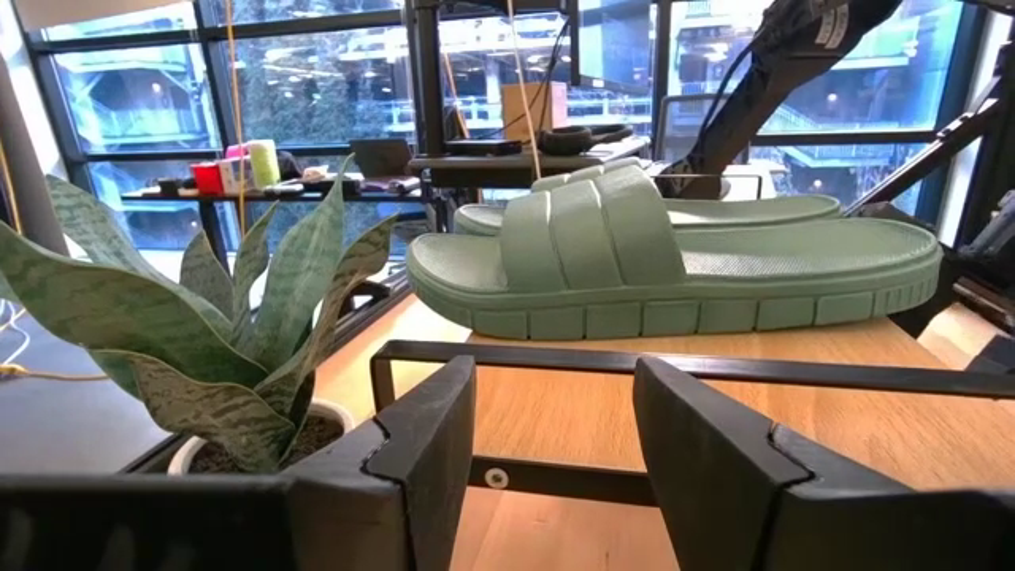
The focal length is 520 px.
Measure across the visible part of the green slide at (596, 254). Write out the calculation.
Actual size ≈ 27.2 cm
Opposite edges: (408, 263), (934, 240)
Size in pixels = √((934 - 408)² + (263 - 240)²) = 527 px
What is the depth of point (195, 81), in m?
3.19
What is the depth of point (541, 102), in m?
1.16
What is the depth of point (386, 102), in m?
3.16
